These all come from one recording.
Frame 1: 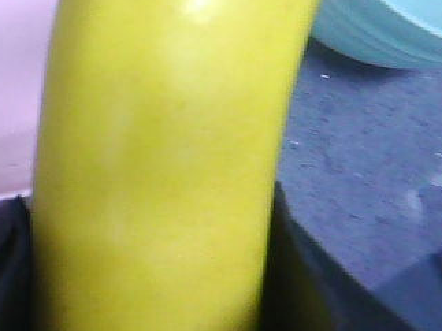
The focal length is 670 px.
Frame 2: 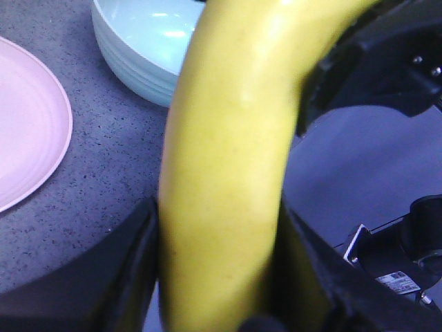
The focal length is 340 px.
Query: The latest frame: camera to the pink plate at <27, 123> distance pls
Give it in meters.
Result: About 0.317 m from the camera.
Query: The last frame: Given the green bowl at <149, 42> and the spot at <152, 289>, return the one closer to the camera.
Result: That would be the spot at <152, 289>.
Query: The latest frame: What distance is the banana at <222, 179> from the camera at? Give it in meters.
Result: Depth: 0.094 m.
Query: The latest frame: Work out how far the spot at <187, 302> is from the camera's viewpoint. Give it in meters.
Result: Looks like 0.102 m.
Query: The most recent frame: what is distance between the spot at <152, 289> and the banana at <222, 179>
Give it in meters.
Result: About 0.047 m.
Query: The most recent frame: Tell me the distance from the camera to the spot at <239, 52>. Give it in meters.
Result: Somewhere near 0.090 m.
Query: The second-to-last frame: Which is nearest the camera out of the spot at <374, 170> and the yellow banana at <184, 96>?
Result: The yellow banana at <184, 96>.
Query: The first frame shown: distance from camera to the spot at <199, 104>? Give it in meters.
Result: 0.093 m, roughly.
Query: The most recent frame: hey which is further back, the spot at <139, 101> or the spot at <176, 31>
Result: The spot at <176, 31> is deeper.
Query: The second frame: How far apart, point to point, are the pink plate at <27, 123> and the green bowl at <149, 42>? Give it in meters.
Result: It comes to 0.185 m.
